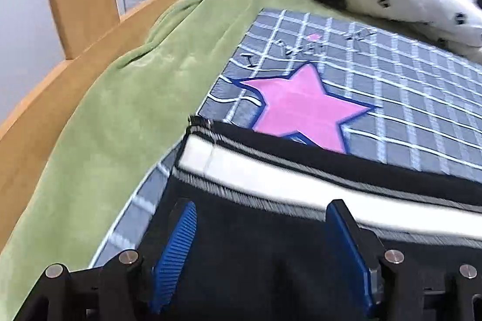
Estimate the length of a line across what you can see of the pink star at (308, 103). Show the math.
Physical size: about 15.0 cm
Opposite edges: (237, 85), (358, 116)
Size in pixels = sqrt((358 - 237)^2 + (116 - 85)^2) = 125 px
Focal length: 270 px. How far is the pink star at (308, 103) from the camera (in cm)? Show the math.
Depth = focal length * physical size / size in pixels = 270 * 15.0 / 125 = 32.4 cm
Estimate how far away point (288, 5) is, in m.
0.555
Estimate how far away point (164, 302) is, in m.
0.066
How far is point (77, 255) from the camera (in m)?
0.158
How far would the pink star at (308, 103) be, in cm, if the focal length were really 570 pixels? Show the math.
Depth = focal length * physical size / size in pixels = 570 * 15.0 / 125 = 68.4 cm
